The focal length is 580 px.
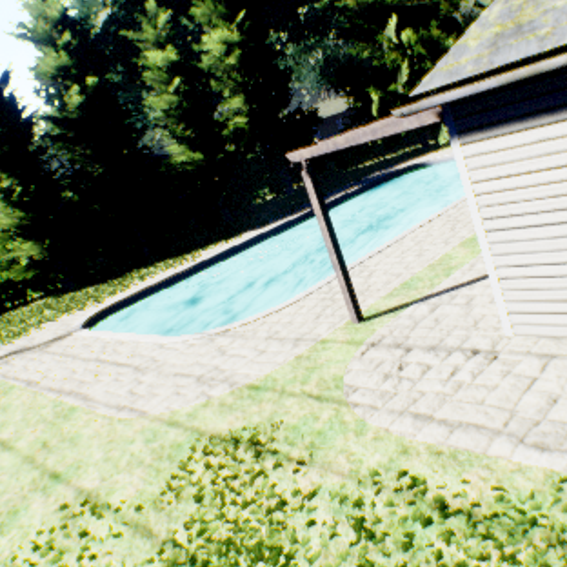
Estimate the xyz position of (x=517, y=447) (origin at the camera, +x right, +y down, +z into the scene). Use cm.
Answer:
(226, 157, 553)

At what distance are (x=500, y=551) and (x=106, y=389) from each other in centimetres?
897

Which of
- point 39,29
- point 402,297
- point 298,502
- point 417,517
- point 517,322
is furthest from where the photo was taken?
point 39,29

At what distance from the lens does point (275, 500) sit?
20.5 ft

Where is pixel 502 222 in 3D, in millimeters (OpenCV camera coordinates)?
(2789, -781, 7097)

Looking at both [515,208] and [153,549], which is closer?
[153,549]

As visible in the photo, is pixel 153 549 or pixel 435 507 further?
pixel 153 549

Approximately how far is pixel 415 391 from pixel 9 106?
80.3 ft

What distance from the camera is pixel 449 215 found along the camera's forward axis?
626 inches

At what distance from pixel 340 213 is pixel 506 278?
67.7 ft

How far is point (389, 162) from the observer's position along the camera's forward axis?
35545 mm

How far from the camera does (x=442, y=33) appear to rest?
32.5 metres

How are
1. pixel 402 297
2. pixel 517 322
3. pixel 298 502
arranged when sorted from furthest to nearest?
pixel 402 297
pixel 517 322
pixel 298 502

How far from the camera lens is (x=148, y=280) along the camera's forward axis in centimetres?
2304

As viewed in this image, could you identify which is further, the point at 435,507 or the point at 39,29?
the point at 39,29

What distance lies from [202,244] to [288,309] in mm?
15562

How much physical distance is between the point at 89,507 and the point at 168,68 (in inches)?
1116

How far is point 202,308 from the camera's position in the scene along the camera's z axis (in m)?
23.1

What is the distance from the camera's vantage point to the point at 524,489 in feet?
16.4

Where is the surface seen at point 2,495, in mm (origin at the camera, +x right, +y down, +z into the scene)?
(-3932, 2967, 8904)

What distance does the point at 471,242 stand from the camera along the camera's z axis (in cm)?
1263

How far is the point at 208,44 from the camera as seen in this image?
33.5 m

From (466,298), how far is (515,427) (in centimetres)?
401
